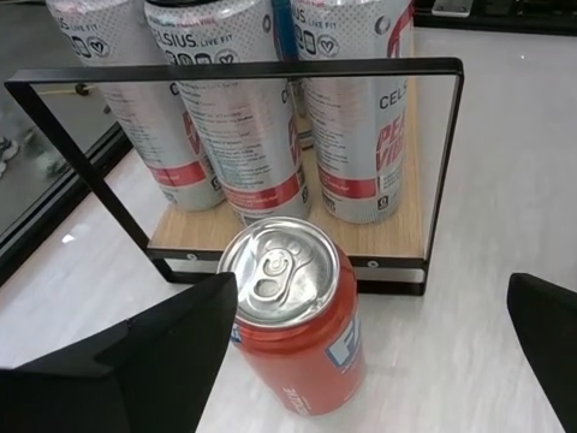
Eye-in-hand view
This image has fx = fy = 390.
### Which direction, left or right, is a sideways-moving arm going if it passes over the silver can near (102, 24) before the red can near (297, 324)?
right

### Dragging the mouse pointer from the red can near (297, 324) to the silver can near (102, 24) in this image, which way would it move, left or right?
left

